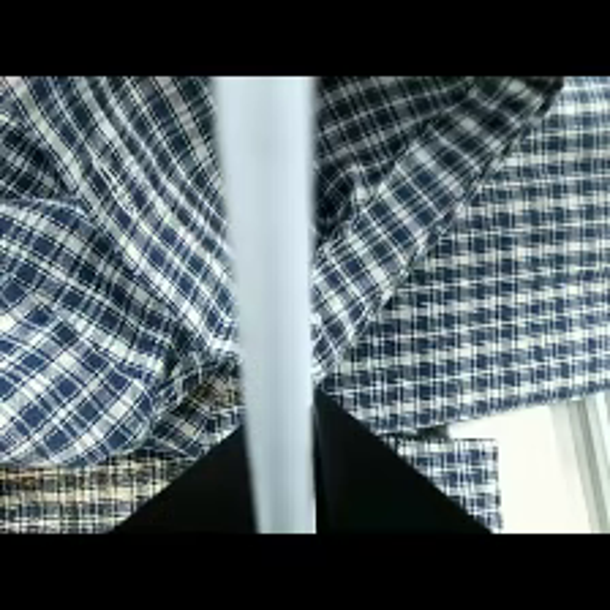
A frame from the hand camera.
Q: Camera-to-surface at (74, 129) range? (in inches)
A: I'd estimate 9.0 inches.
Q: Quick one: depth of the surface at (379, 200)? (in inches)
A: The surface at (379, 200) sits about 9.7 inches away.
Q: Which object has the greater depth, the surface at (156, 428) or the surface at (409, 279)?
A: The surface at (409, 279).
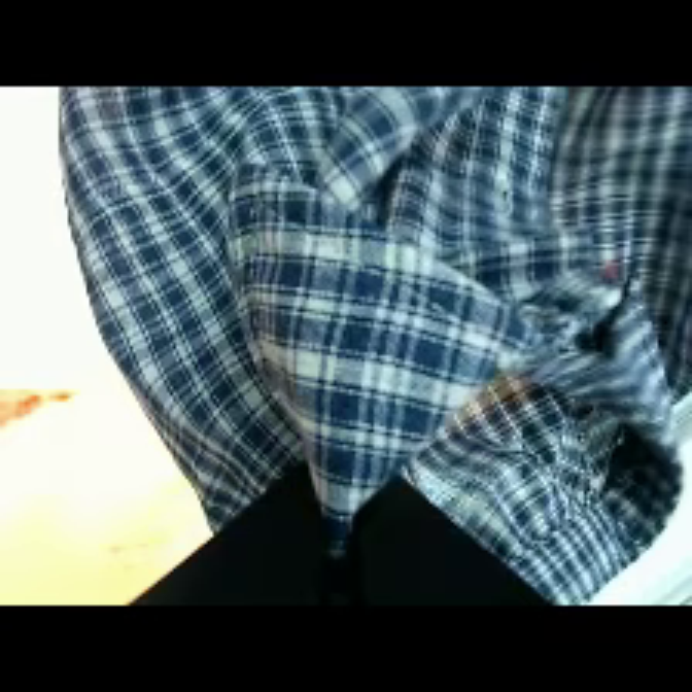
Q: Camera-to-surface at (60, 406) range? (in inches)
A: I'd estimate 10.8 inches.
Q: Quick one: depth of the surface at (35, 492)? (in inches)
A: The surface at (35, 492) sits about 11.0 inches away.
